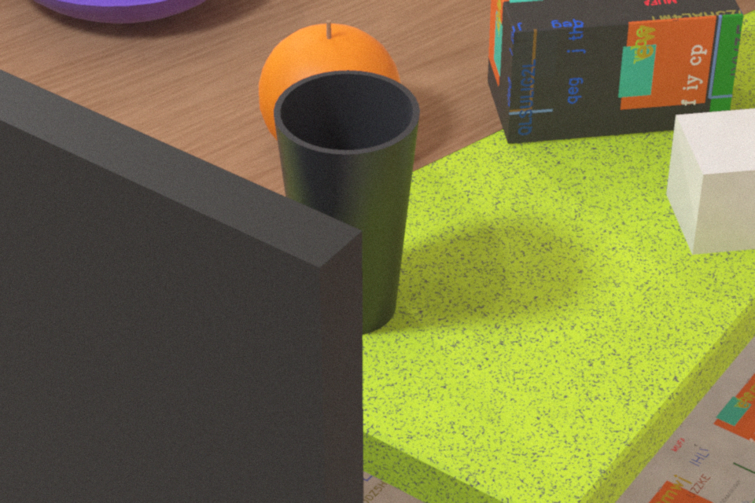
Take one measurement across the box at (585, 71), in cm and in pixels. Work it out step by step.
Actual span ≈ 13.5 cm
Opposite edges: (487, 71), (734, 71)
Apparent span = 734 − 487 = 247 px
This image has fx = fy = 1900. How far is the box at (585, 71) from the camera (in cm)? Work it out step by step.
Distance = focal length × actual span ÷ apparent span = 1900 × 13.5 ÷ 247 = 103.8 cm
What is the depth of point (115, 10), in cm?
106.9
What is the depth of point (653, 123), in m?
1.027
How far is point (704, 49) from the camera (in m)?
1.000
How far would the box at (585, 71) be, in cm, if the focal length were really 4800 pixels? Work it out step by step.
Distance = focal length × actual span ÷ apparent span = 4800 × 13.5 ÷ 247 = 262.3 cm
